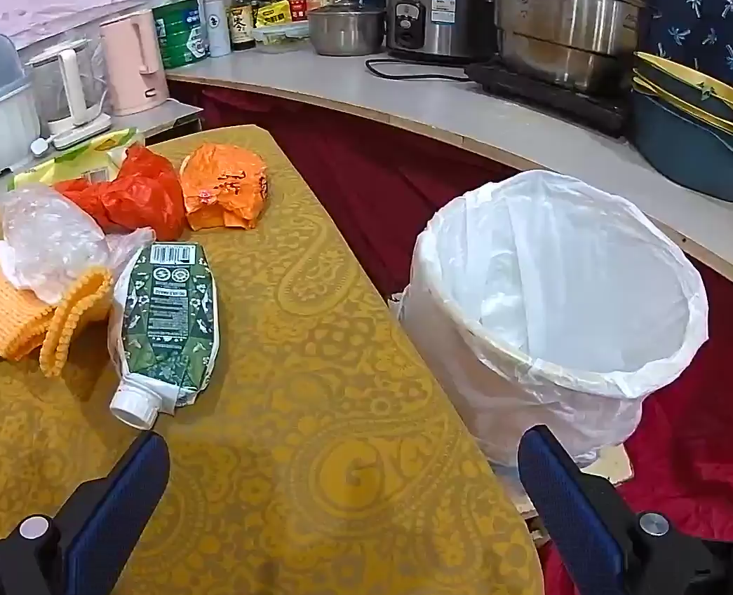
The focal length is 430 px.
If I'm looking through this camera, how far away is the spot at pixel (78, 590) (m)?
Depth: 0.052 meters.
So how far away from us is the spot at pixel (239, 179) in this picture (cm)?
About 41.7 centimeters from the camera.
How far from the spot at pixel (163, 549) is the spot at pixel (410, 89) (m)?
I get 0.692 meters.
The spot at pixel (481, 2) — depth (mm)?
Around 716 millimeters.
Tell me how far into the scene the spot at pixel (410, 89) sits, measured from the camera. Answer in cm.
Looks like 65.4 centimeters.
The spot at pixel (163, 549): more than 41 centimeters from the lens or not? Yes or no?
No
